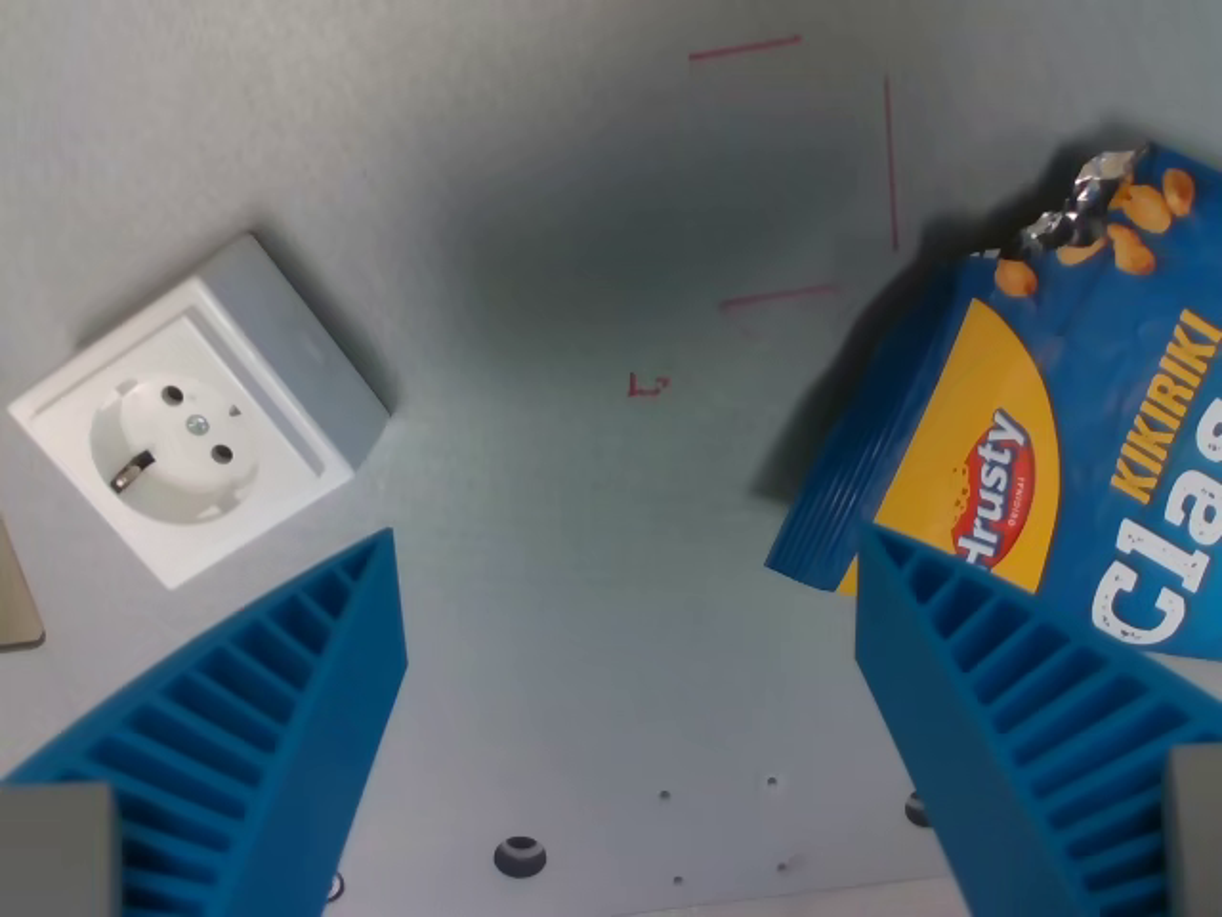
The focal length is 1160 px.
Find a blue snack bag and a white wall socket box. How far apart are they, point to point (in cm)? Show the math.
Blue snack bag: pixel (1028, 428), depth ≈ 30.8 cm
White wall socket box: pixel (218, 411), depth ≈ 29.4 cm
Offset across the image ≈ 20.9 cm
Depth offset = 30.8 - 29.4 = 1.4 cm
Straight-line distance = √(offset across the image² + depth offset²) = √(20.9² + 1.4²) = 20.9 cm
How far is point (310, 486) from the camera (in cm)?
29.3
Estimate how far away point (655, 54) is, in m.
0.297
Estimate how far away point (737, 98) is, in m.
0.302
